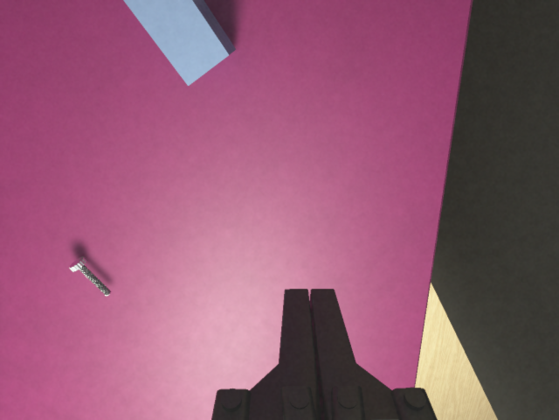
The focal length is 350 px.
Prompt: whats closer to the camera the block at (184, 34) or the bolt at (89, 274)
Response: The block.

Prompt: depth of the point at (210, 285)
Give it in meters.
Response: Its depth is about 0.322 m.

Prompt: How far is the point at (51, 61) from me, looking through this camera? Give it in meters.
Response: The depth is 0.227 m.

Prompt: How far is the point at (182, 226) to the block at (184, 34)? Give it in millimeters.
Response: I get 150 mm.

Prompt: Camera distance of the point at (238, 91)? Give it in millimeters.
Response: The depth is 232 mm.

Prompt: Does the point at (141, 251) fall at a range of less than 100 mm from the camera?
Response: no

